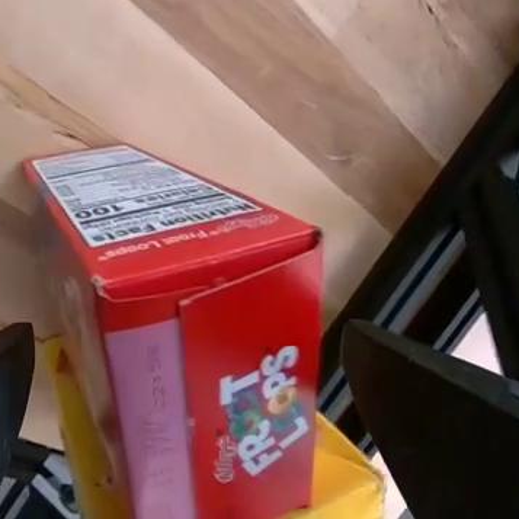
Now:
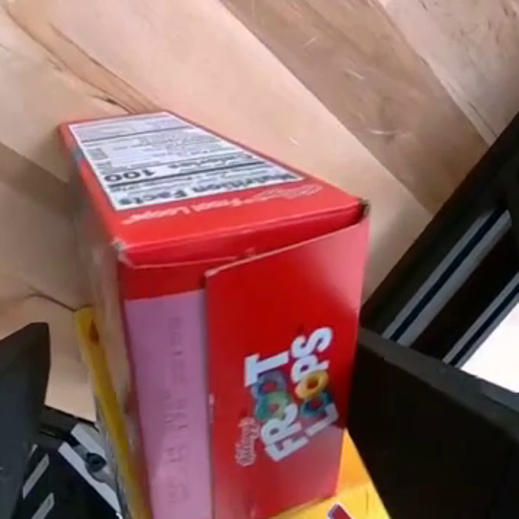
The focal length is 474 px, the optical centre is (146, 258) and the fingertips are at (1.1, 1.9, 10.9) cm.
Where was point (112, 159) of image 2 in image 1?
[80, 195]
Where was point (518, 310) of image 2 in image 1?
[480, 326]
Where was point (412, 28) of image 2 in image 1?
[360, 60]
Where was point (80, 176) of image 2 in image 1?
[49, 212]
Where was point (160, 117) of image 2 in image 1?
[121, 150]
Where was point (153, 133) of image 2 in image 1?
[116, 167]
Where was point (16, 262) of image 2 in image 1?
out of view
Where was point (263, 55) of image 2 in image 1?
[217, 87]
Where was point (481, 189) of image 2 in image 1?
[437, 208]
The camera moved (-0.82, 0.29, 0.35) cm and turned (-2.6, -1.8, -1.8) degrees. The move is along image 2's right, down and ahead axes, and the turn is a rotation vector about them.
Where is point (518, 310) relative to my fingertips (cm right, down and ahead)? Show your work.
In image 1: (480, 326)
Lens distortion: small, but the parallax is too slight for a reliable depth
Depth ≈ 26.3 cm
Right of the camera ≈ 20.9 cm
Down from the camera ≈ 2.9 cm
From the fingertips = (right, down, depth) - fingertips = (20.9, 2.9, 26.3) - (1.1, 1.9, 10.9) = (19.8, 1.0, 15.4) cm
Between the fingers? no
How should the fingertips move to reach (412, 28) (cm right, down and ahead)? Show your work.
In image 1: (360, 60)
Lens distortion: small, but the parallax is too slight for a reliable depth
Depth ≈ 19.6 cm
Right of the camera ≈ 11.1 cm
Down from the camera ≈ -9.7 cm
From the fingertips = (right, down, depth) - fingertips = (11.1, -9.7, 19.6) - (1.1, 1.9, 10.9) = (10.0, -11.6, 8.7) cm
Between the fingers? no
